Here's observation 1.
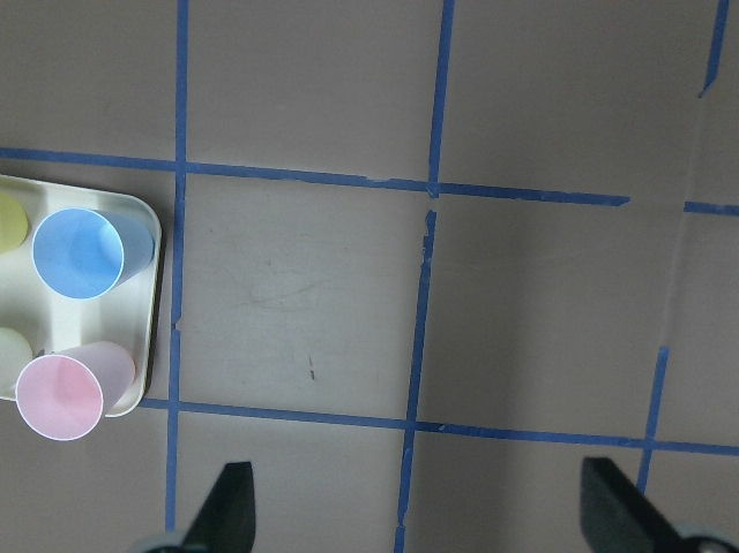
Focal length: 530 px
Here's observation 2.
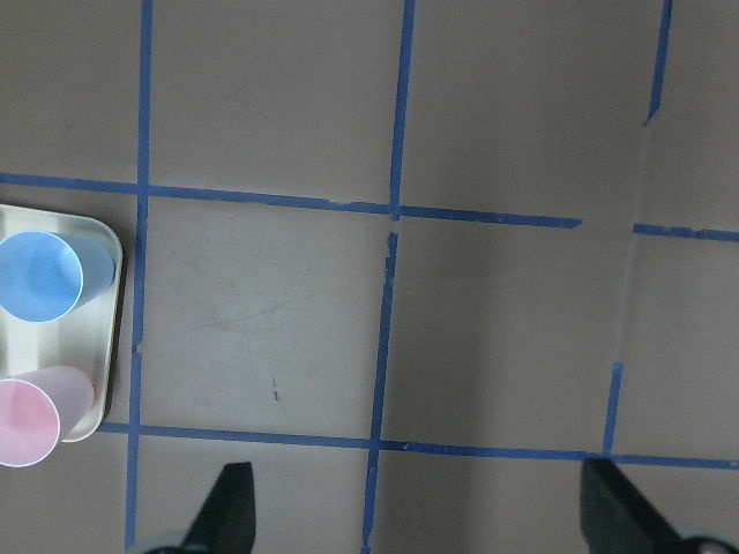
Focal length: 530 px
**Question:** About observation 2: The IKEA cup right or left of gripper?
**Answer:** left

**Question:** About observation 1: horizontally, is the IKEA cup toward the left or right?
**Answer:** left

